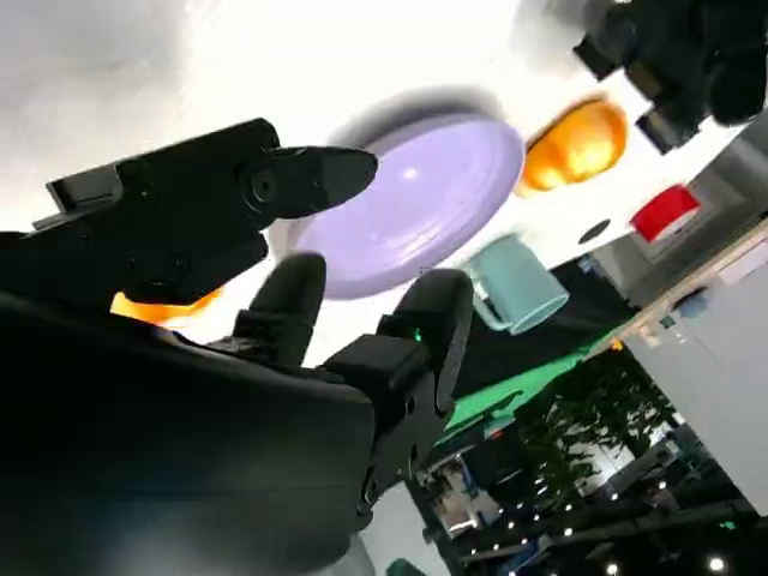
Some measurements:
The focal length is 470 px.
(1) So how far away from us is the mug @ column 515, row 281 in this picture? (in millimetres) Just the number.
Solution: 532
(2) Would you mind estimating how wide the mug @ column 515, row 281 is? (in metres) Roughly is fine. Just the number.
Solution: 0.09
